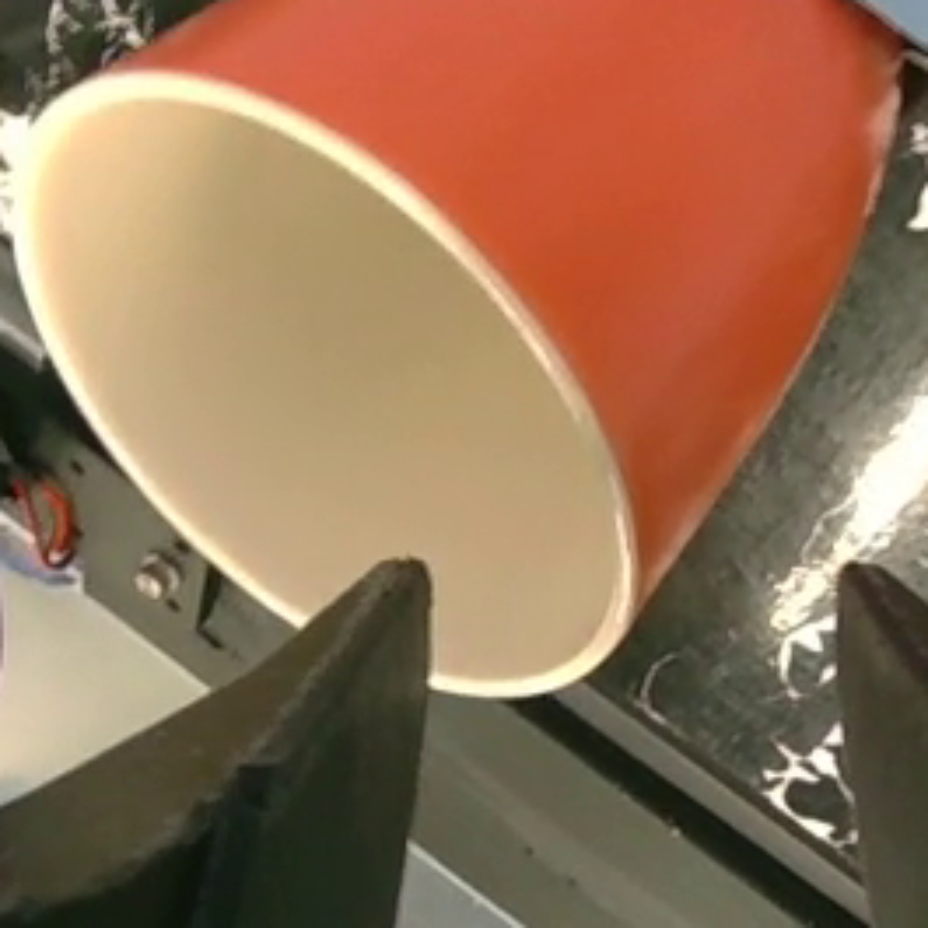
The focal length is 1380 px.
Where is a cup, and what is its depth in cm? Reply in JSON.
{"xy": [492, 222], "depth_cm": 11.9}
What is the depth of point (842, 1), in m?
0.172
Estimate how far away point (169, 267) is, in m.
0.164
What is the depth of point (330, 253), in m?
0.175
